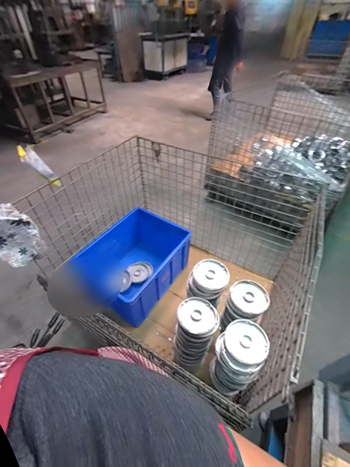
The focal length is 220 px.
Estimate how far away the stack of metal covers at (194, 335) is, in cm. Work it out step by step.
Endpoints: (206, 300), (178, 365)
Real span ≈ 29.9 cm
Apparent span = √((206 - 178)² + (365 - 300)²) = 71 px
Depth = focal length × real span / apparent span = 220 × 29.9 / 71 = 92.6 cm
